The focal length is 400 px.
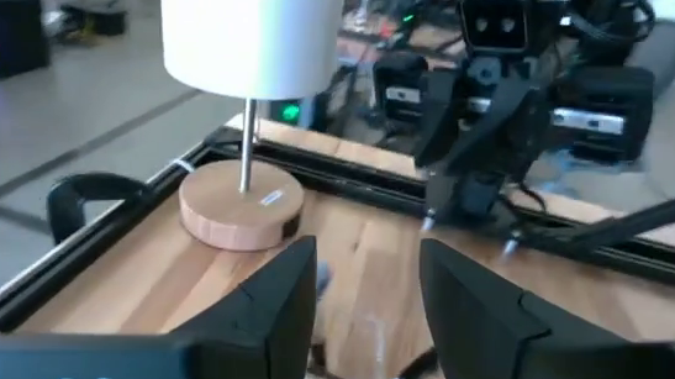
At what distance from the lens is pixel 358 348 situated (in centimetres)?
33.7

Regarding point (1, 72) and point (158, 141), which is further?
point (1, 72)

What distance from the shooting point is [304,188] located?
0.54 metres

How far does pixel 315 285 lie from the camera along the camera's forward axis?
95mm

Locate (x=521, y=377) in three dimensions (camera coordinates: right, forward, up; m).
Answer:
(0.028, 0.061, -0.029)

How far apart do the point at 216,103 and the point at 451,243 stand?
2.70 metres

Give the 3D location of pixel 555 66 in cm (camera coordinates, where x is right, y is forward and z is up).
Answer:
(14.0, 25.3, 7.9)

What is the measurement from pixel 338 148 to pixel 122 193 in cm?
33.0

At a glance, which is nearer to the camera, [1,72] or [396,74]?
[396,74]

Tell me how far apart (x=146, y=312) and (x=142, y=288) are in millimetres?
28

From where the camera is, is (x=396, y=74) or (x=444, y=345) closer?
(x=444, y=345)

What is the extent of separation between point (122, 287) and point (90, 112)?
251.8cm

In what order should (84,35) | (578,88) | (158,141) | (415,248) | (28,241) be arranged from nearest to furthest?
(578,88), (415,248), (28,241), (158,141), (84,35)

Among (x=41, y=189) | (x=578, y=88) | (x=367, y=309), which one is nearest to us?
(x=578, y=88)

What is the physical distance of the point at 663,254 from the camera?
51.7 centimetres

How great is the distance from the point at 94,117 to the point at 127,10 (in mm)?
2268

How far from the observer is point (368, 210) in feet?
1.71

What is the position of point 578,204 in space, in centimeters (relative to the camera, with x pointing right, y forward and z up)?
(37.4, 61.5, -2.3)

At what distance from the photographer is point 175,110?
2669 millimetres

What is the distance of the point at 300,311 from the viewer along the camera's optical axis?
78 mm

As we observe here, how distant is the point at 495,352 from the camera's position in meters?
0.07

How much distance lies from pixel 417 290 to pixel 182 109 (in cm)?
261.9

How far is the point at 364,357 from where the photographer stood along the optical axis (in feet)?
1.09
